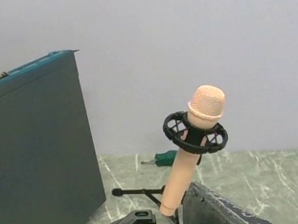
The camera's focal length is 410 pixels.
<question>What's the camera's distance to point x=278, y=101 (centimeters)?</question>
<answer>106.6</answer>
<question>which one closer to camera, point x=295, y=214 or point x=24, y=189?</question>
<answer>point x=24, y=189</answer>
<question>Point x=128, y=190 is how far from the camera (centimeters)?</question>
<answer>85.1</answer>
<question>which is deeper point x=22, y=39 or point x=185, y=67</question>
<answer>point x=185, y=67</answer>
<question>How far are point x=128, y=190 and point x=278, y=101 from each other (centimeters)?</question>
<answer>44.9</answer>
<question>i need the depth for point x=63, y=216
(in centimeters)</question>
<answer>66.2</answer>
